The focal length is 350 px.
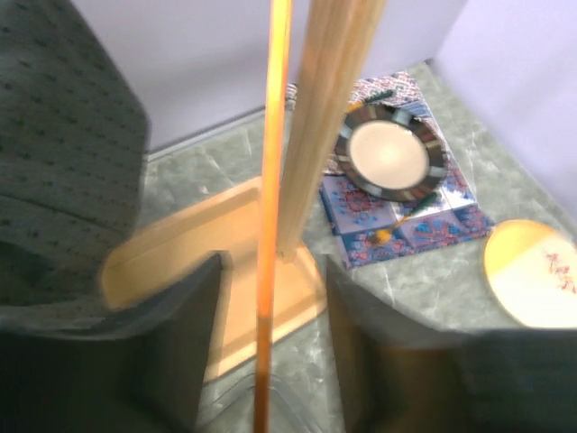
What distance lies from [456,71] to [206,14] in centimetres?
61.2

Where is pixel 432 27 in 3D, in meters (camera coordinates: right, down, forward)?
(0.308, -0.407, 0.743)

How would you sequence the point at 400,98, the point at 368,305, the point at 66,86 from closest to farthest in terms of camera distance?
the point at 368,305 → the point at 66,86 → the point at 400,98

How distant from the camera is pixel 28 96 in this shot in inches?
9.23

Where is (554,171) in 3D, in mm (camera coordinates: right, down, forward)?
(550, -97, 717)

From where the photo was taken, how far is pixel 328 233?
61.0cm

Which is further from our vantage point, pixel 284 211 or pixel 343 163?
pixel 343 163

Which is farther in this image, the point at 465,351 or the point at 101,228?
the point at 101,228

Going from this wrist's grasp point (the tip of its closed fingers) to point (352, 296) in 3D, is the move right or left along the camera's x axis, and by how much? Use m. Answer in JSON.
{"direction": "right", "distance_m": 0.024}

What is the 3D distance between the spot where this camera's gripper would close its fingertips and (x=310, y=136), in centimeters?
17.5

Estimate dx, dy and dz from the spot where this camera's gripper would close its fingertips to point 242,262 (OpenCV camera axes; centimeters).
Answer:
(-6.5, 5.3, 41.5)

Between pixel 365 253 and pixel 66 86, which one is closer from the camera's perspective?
pixel 66 86

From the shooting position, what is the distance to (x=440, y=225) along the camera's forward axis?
25.25 inches

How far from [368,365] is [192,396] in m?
0.06

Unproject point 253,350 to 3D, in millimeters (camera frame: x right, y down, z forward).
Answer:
(-45, 175, 469)

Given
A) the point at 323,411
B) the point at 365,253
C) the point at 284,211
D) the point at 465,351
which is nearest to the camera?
the point at 465,351

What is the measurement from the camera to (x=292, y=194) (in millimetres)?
395

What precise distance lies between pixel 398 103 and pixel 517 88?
234 millimetres

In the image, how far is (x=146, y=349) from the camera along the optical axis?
69mm

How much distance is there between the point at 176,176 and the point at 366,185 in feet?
1.11

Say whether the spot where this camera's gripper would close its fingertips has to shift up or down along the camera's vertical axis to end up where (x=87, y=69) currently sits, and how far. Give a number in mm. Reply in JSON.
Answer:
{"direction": "up", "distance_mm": 143}

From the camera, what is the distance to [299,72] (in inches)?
10.52

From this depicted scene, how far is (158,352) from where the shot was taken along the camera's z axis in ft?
0.24

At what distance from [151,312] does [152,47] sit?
486mm

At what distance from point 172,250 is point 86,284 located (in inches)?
9.33

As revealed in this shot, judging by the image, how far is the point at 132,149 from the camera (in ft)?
1.22

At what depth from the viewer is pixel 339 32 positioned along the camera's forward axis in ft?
0.68
